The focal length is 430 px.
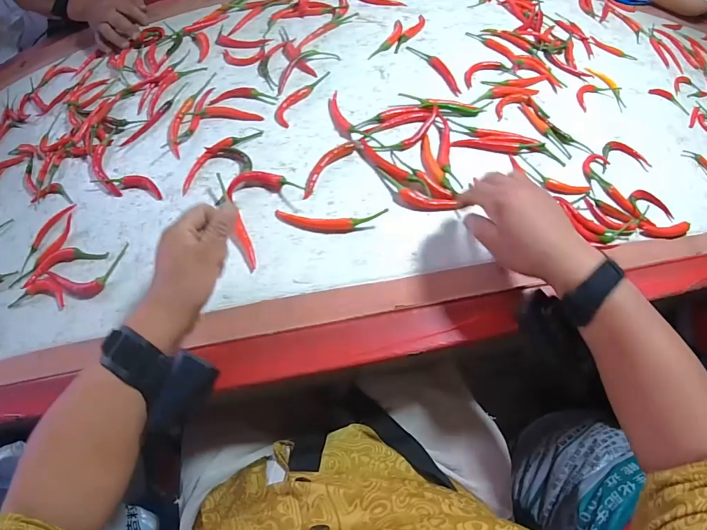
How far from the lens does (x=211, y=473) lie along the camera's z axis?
1.403 feet

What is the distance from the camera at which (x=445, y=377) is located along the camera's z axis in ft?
1.600

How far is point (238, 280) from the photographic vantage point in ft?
1.356

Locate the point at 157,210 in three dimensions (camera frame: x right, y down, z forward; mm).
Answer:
(-220, -67, 449)

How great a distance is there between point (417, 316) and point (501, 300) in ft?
0.285

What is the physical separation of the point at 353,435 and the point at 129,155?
0.428 m

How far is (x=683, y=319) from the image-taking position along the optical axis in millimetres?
541

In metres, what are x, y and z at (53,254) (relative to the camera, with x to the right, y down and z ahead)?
(-0.355, -0.025, 0.423)

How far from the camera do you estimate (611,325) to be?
27.2 cm

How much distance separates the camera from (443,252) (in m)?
0.429

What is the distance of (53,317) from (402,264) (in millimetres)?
391

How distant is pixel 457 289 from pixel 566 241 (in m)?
0.124

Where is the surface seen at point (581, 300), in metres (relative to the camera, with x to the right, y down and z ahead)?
(0.172, 0.022, 0.293)

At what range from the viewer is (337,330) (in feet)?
1.265

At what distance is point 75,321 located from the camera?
398 millimetres

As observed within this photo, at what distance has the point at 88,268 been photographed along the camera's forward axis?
42.4 cm

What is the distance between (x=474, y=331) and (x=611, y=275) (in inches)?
5.56

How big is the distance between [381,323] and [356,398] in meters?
0.125
